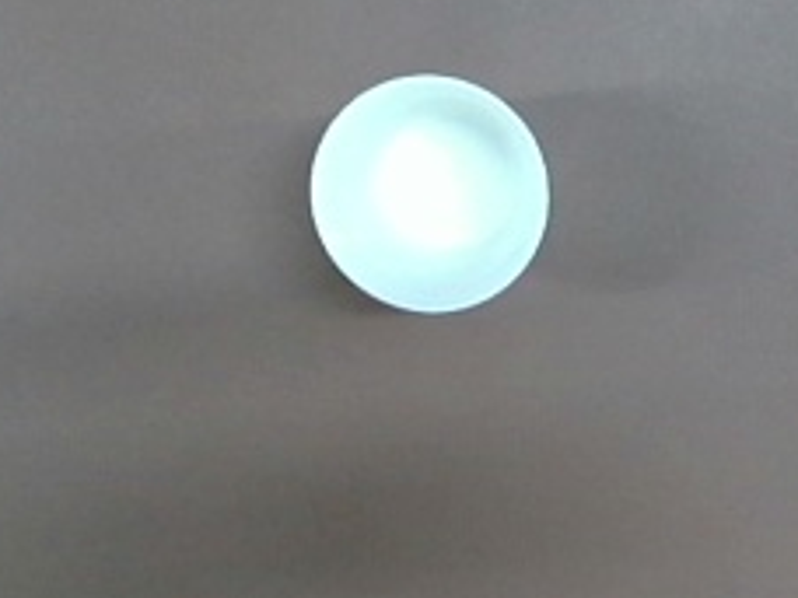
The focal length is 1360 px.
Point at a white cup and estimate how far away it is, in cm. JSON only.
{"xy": [428, 187], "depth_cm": 45.7}
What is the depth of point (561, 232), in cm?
51.6
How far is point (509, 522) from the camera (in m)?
0.528
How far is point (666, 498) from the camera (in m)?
0.527
